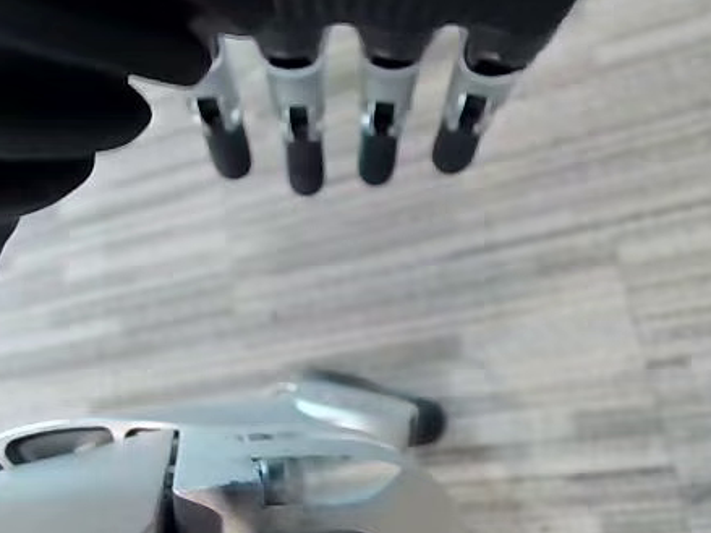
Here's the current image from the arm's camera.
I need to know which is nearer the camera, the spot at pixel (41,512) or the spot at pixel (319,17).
spot at pixel (319,17)
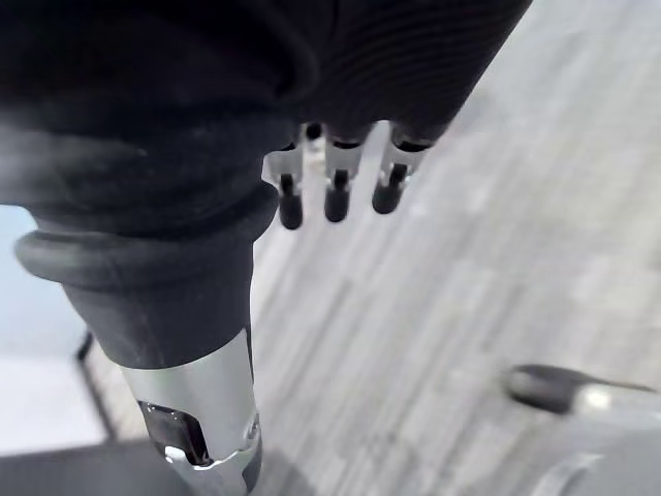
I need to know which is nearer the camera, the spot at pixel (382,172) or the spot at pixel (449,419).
spot at pixel (382,172)
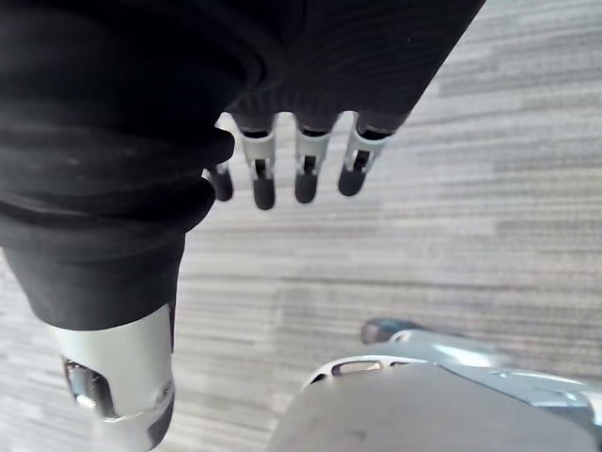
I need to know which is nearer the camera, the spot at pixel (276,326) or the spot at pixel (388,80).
spot at pixel (388,80)
